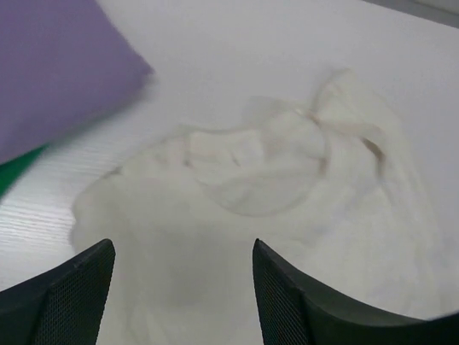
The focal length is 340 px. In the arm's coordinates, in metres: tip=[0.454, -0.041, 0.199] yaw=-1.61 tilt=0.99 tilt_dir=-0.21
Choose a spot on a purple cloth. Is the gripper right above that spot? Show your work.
Purple cloth: at (17, 72)
Spot straight below the gripper: (140, 239)
Offset right in the image ≈ -0.104 m
Offset up in the image ≈ 0.131 m
Image right, in the arm's axes = (cos(yaw), sin(yaw)) = (cos(-1.61), sin(-1.61)) = (-0.039, -0.999)
Image up, in the arm's axes = (-sin(yaw), cos(yaw)) = (0.999, -0.039)
Move = offset right * image right + offset up * image up = -0.104 * (-0.039, -0.999) + 0.131 * (0.999, -0.039) = (0.135, 0.099) m
Goal = tip + move = (0.454, -0.041) + (0.135, 0.099) = (0.589, 0.058) m
Length of the move = sqrt(0.135^2 + 0.099^2) = 0.167 m
Lined up (within 0.02 m)? 0.167 >= 0.02, so no
